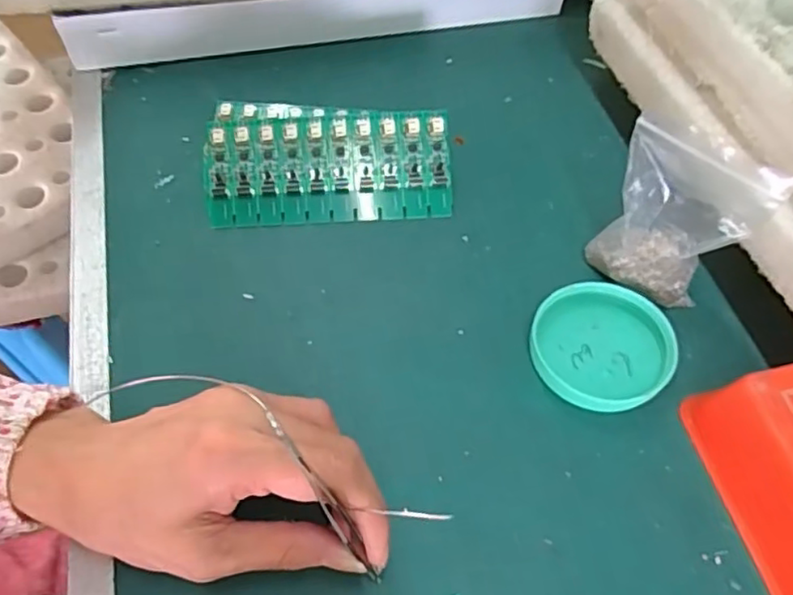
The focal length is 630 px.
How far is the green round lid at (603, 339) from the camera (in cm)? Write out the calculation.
Edge pixels: (528, 347), (678, 347)
True size ≈ 7.4 cm
Size in pixels = 678 - 528 = 150 px
Distance from the camera = focal length · true size / size in pixels = 630 · 7.4 / 150 = 31.1 cm
